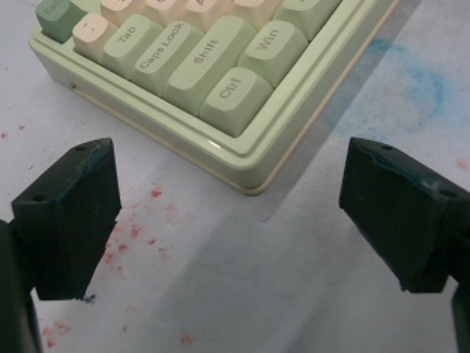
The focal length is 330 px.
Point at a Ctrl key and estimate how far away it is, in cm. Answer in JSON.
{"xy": [241, 93], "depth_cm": 11.0}
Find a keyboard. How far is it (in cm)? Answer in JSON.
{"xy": [216, 72], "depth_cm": 11.9}
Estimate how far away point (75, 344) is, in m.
0.122
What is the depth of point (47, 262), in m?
0.074
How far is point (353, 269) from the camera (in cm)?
10.5
